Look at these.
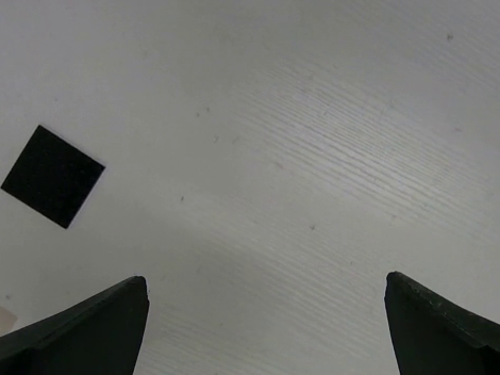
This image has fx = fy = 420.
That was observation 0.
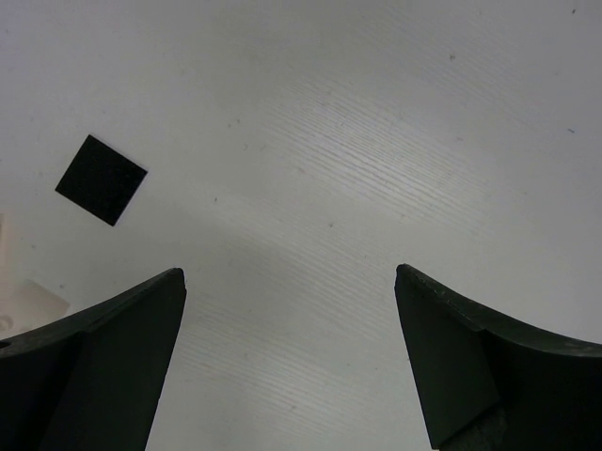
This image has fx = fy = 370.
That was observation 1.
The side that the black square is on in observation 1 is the left.
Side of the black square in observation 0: left.
